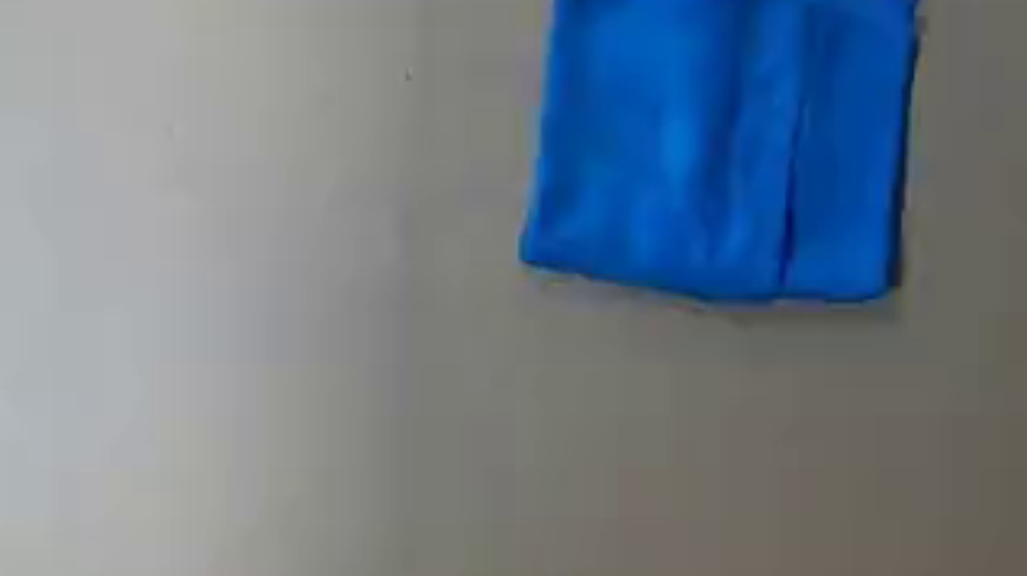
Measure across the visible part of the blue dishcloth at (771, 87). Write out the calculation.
Physical size ≈ 16.7 cm
Edges: (547, 57), (904, 106)
Apparent size = √((904 − 547)² + (106 − 57)²) = 360 px
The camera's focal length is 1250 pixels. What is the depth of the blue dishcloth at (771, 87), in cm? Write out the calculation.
Depth = focal length × physical size / apparent size = 1250 × 16.7 / 360 = 58.0 cm
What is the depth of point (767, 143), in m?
0.58
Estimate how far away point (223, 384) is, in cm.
60.6
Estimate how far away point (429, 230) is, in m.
0.59
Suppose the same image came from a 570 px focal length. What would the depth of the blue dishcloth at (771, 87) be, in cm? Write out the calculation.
Depth = focal length × physical size / apparent size = 570 × 16.7 / 360 = 26.4 cm
